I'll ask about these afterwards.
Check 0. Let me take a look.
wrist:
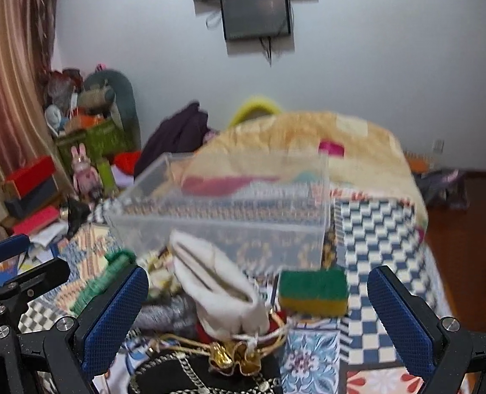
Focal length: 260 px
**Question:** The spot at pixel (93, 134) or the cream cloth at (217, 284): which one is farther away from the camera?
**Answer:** spot at pixel (93, 134)

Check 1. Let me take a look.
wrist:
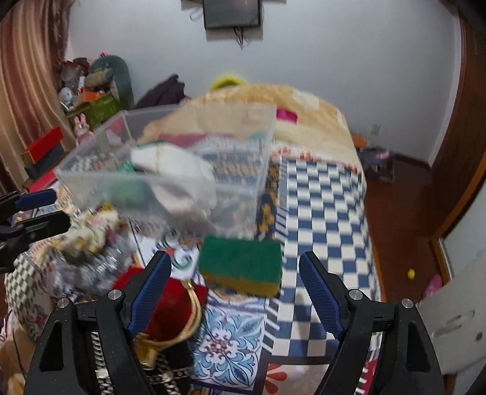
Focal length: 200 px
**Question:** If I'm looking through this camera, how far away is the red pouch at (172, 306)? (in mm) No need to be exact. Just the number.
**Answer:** 117

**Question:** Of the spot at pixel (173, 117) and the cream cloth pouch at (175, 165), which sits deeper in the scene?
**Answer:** spot at pixel (173, 117)

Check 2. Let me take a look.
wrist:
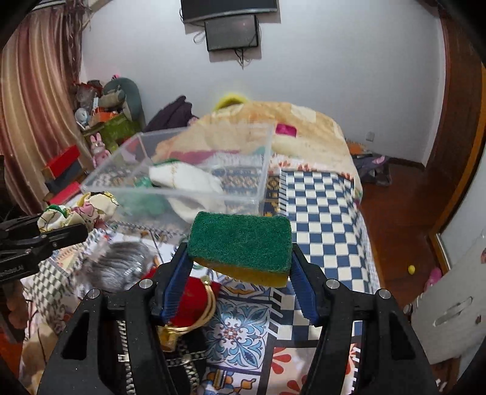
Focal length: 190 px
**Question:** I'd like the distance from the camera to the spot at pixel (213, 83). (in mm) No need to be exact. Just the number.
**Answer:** 1336

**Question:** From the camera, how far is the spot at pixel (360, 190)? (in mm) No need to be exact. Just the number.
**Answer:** 466

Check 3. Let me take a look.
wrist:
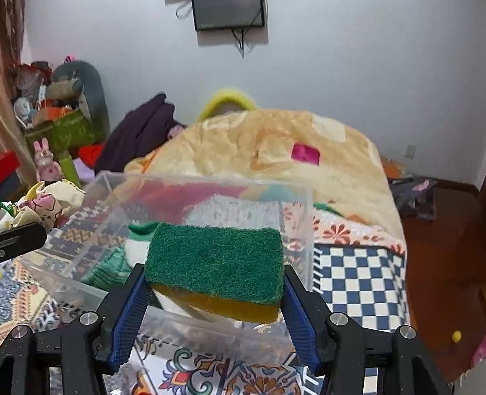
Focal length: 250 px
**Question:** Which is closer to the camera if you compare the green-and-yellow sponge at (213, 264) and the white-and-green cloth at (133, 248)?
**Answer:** green-and-yellow sponge

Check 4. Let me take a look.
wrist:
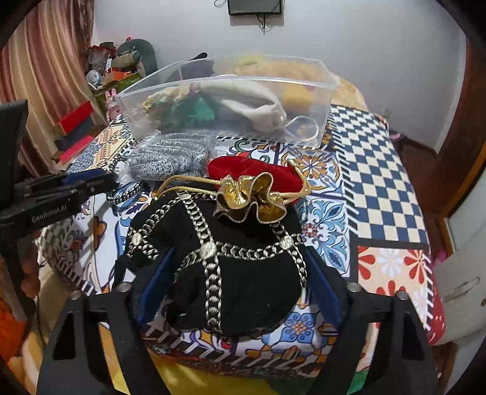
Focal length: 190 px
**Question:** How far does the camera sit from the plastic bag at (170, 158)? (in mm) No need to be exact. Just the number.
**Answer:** 153

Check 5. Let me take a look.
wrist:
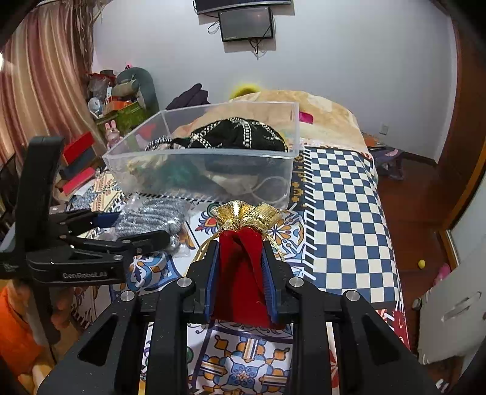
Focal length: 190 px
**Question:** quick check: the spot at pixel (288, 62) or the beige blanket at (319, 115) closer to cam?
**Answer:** beige blanket at (319, 115)

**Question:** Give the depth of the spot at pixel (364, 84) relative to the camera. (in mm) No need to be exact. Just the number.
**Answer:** 1055

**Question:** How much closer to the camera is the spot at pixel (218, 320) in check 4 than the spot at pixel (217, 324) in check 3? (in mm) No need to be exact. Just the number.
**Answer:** 60

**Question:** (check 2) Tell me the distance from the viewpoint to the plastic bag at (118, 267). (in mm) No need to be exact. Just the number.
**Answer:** 161

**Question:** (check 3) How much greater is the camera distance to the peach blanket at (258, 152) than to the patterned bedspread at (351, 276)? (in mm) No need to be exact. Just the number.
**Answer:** 481

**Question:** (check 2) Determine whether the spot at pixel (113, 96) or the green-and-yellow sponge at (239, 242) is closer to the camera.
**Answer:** green-and-yellow sponge at (239, 242)

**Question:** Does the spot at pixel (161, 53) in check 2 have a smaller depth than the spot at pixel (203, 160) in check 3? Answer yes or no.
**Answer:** no

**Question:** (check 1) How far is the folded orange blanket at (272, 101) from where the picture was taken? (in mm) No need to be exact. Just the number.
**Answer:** 694

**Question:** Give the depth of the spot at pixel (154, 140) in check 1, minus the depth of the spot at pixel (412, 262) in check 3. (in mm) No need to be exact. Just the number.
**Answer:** -734

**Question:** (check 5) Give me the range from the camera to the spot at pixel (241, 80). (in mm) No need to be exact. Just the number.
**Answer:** 1335

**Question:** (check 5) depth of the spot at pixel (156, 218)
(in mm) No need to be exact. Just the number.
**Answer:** 185

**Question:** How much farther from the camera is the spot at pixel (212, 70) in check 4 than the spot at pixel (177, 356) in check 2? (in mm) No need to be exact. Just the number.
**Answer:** 167

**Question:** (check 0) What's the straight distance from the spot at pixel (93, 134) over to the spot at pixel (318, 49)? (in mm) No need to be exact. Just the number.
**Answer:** 1495

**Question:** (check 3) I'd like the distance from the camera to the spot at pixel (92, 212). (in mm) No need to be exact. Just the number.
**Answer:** 264

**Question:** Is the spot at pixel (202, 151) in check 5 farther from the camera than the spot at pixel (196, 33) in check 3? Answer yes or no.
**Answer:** no

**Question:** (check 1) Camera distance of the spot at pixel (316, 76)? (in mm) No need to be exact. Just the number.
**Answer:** 1223

